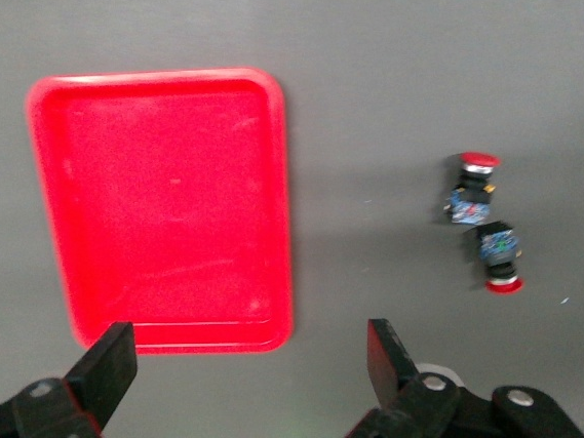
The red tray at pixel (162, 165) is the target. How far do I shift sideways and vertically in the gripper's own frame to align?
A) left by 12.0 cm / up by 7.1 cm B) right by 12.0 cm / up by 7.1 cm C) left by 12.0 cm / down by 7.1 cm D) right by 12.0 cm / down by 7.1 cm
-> A)
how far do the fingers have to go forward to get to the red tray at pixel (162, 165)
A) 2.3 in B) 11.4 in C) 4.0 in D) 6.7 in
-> B)
